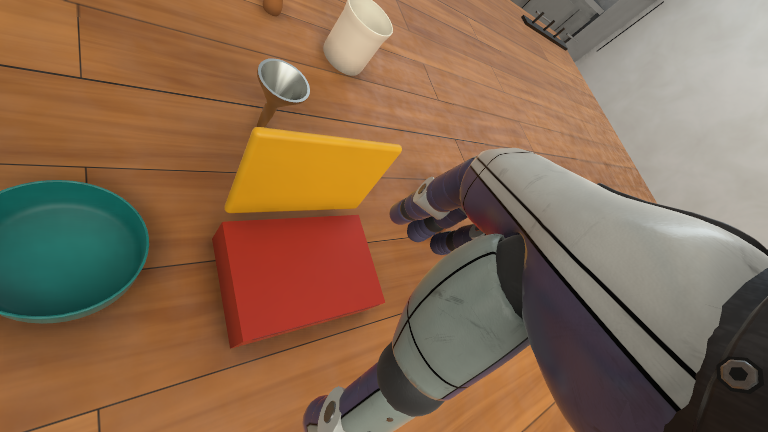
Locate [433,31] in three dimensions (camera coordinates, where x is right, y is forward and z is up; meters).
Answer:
(0.165, 1.137, 0.615)

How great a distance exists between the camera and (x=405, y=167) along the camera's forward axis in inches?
29.23

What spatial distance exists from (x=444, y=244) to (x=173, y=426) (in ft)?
1.137

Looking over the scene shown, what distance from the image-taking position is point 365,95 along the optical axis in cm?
76.7

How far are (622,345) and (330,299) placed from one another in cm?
41.7

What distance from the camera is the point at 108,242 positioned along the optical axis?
37.4cm

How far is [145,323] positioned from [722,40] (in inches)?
193.21

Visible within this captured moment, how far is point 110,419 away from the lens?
0.321 m

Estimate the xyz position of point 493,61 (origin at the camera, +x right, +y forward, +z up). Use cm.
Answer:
(43.6, 135.8, 61.6)

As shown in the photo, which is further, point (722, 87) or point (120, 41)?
point (722, 87)

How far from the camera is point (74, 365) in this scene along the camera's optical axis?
32.2cm

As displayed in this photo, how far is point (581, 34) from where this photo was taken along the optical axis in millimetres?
3791

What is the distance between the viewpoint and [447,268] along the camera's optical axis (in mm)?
87

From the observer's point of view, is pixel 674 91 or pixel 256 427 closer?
pixel 256 427

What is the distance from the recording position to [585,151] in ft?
5.177

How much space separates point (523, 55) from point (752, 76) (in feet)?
10.338

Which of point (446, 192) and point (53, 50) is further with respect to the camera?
point (53, 50)

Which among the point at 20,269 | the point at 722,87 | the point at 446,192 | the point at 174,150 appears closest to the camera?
the point at 446,192

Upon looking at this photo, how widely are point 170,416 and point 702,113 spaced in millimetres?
4740

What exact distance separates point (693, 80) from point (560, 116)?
3111mm

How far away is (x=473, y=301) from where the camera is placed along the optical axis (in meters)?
0.079

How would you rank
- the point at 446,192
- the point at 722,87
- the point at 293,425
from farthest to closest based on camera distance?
the point at 722,87 > the point at 293,425 > the point at 446,192

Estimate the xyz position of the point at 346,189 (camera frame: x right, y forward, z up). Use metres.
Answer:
(-0.051, 0.467, 0.036)
